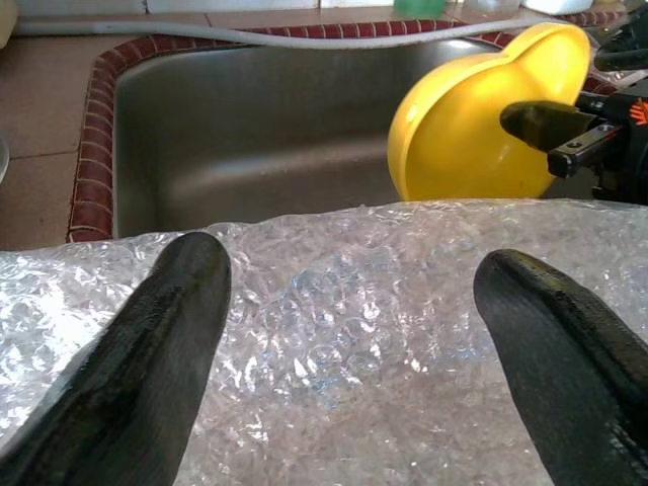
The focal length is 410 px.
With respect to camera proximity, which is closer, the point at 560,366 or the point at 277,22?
the point at 560,366

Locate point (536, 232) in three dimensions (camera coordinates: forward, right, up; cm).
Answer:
(14.2, 7.4, 0.3)

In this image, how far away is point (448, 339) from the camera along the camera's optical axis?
120 millimetres

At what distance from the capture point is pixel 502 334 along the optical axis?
91 mm

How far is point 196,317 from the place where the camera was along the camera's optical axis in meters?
0.080

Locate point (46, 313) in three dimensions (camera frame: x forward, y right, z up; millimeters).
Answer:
(107, -74, -19)

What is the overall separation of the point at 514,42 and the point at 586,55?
0.048 m

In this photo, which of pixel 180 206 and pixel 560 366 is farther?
pixel 180 206

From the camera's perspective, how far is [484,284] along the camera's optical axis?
0.101 metres

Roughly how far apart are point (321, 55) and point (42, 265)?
1.246 feet

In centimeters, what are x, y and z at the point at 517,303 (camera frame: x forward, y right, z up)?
(8.5, 4.0, -1.3)

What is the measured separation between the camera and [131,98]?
343mm

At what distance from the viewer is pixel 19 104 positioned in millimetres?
271

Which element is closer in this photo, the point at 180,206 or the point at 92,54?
the point at 92,54

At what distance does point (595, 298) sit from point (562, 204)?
89 millimetres

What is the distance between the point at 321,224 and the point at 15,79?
30.2 cm

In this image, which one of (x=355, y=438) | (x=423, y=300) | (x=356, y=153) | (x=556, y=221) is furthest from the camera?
(x=356, y=153)

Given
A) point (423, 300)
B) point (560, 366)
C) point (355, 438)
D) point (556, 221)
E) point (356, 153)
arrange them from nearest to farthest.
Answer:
point (560, 366) < point (355, 438) < point (423, 300) < point (556, 221) < point (356, 153)

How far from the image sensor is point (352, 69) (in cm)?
44.7

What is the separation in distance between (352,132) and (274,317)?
423 mm

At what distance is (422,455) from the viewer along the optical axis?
0.103 meters

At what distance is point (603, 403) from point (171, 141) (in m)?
0.410

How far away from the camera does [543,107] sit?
24.6 cm
